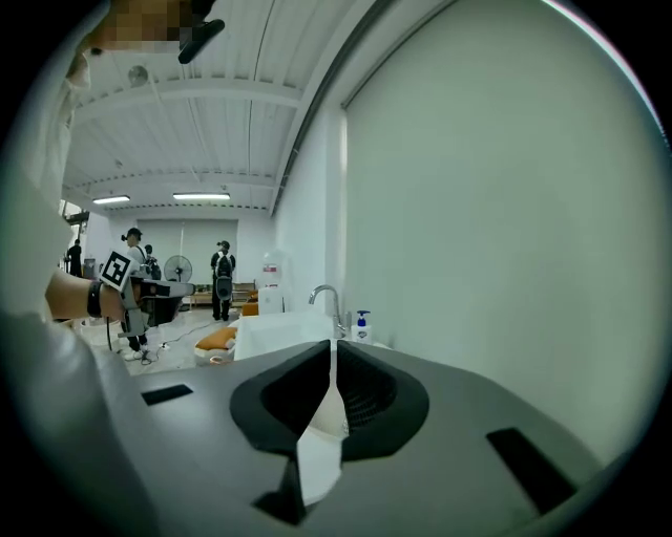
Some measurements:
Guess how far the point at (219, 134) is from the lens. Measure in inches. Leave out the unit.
56.9
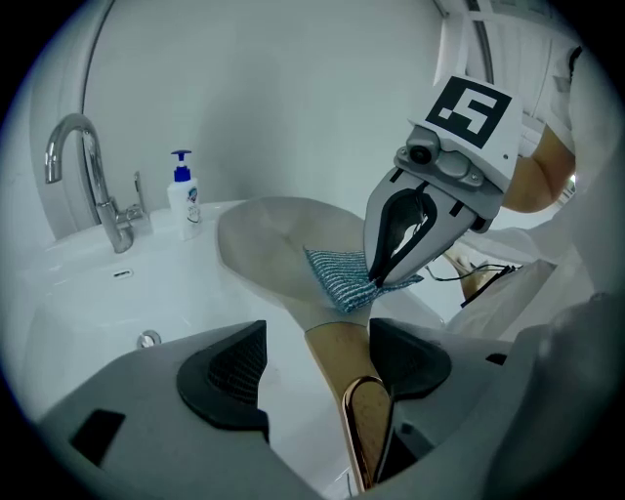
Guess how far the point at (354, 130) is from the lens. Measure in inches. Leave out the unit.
20.6
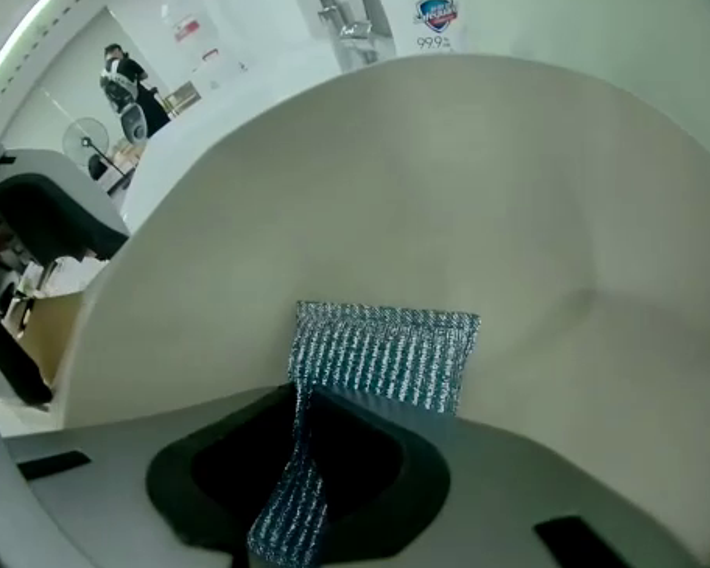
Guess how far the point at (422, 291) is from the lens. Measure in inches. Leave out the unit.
5.6
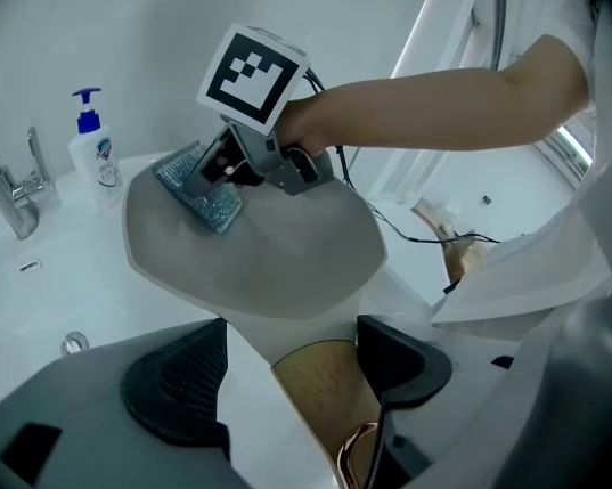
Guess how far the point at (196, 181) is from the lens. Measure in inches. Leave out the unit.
6.5
